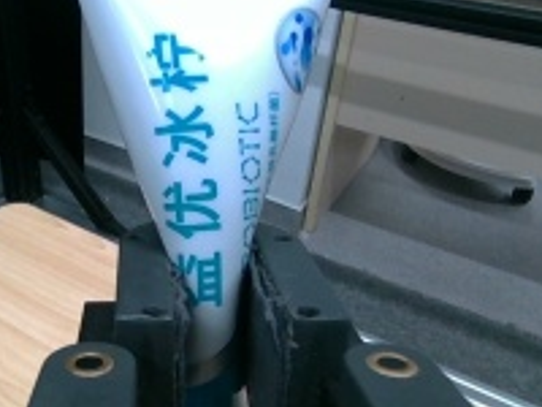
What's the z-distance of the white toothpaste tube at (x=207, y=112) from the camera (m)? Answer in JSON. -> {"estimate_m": 0.083}
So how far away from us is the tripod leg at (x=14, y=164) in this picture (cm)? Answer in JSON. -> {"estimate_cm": 144.0}
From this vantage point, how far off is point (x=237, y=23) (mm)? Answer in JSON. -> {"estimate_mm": 82}
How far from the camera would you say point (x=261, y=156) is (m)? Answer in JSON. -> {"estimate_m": 0.088}
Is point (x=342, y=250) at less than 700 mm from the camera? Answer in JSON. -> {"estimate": false}
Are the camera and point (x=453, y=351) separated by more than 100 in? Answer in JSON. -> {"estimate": false}
